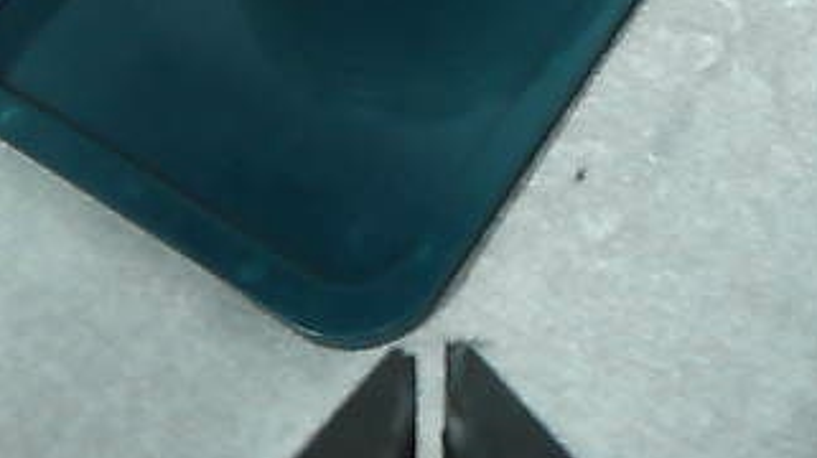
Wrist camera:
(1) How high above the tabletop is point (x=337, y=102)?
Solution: Roughly 0.0cm.
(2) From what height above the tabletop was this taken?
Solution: Roughly 26.3cm.
